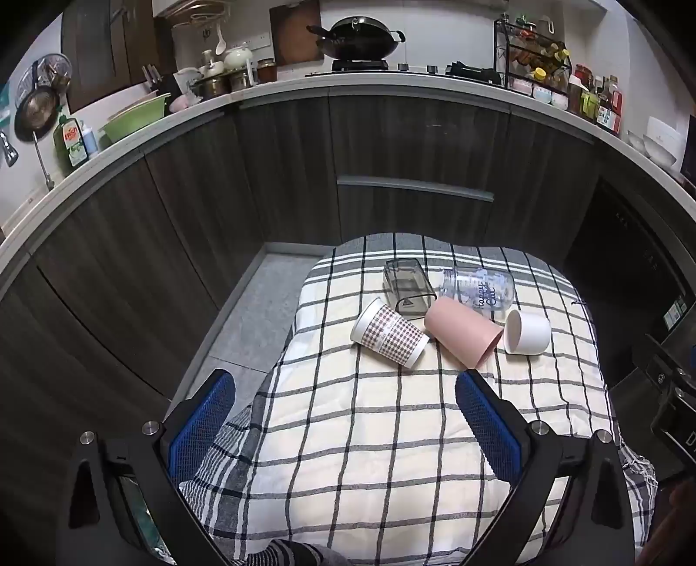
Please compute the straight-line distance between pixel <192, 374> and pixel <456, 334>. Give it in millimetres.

Close to 895 mm.

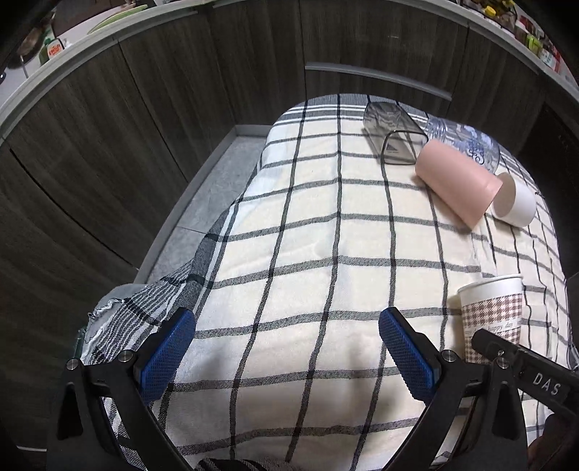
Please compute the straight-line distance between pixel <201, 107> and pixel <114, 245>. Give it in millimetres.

Close to 631 mm.

